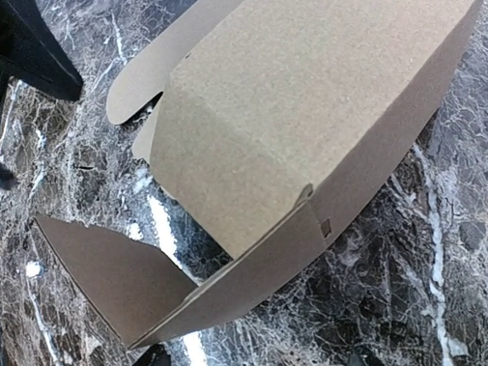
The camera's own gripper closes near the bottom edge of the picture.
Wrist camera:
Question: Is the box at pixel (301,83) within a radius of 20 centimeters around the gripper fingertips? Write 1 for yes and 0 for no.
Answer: 1

